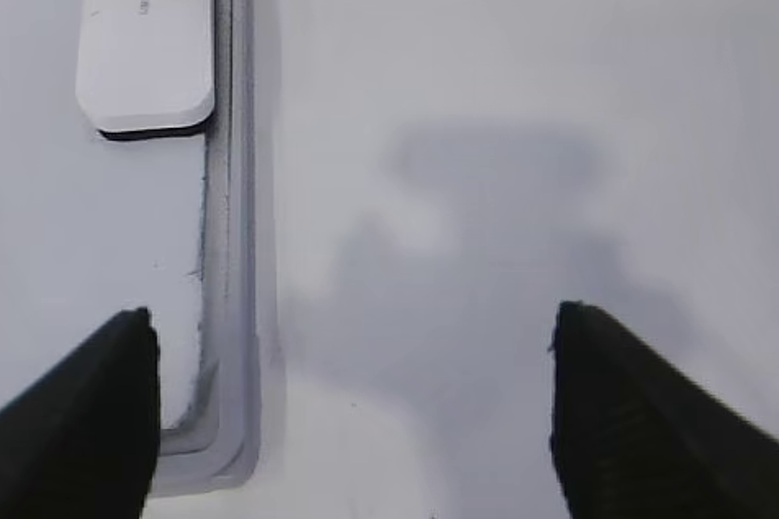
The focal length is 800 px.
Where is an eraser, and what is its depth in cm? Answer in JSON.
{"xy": [149, 33], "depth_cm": 37.7}
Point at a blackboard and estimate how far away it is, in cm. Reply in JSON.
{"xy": [233, 154], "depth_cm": 37.3}
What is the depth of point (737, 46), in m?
0.430
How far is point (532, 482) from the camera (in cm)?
29.7
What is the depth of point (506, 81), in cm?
41.5
